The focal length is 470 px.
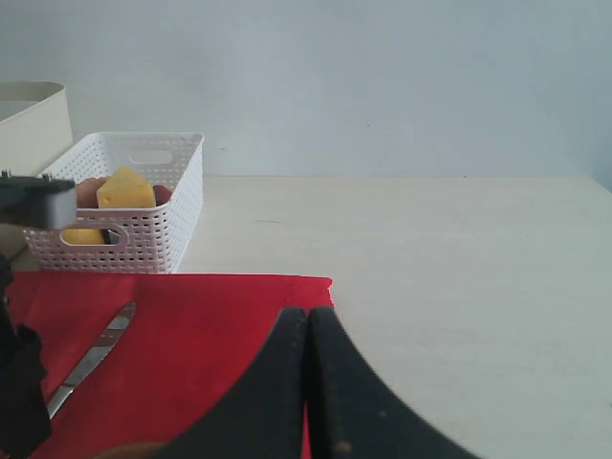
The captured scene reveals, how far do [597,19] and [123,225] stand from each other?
0.605 metres

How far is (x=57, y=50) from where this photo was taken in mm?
622

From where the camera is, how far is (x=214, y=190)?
2.179ft

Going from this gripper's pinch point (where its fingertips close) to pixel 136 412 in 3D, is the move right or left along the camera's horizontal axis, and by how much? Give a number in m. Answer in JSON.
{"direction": "left", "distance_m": 0.118}

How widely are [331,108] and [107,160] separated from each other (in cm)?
30.6

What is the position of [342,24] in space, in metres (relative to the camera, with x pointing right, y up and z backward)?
(0.049, 0.235, -0.598)

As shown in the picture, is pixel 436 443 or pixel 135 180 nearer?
pixel 436 443

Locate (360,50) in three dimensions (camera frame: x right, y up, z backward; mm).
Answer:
(74, 208, -614)

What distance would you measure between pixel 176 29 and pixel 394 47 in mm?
280

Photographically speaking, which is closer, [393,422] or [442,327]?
[393,422]

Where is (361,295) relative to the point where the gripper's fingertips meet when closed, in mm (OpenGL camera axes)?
(55, -50, -340)

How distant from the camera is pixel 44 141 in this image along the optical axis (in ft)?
1.723

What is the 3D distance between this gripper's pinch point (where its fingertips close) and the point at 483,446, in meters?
0.266

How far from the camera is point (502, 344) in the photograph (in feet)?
1.329

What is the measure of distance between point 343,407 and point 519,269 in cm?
48.4

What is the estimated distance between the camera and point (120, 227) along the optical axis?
0.429 m

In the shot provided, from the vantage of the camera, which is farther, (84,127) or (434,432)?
(84,127)

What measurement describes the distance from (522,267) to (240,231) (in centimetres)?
31.7

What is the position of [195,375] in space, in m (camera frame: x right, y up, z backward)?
(-0.082, -0.125, -0.359)

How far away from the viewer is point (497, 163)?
69.6 cm

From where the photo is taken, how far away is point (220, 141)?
0.684 m

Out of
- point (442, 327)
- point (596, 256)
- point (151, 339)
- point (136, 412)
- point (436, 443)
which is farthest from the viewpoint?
point (596, 256)

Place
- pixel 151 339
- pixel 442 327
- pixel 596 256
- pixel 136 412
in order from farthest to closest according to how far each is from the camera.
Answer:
pixel 596 256, pixel 442 327, pixel 151 339, pixel 136 412

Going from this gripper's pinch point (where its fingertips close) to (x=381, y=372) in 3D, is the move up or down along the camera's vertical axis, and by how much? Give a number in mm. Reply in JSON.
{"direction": "down", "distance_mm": 95}

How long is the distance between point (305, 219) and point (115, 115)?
1.028 ft

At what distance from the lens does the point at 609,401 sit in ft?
1.161

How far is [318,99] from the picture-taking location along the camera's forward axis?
64.9 cm
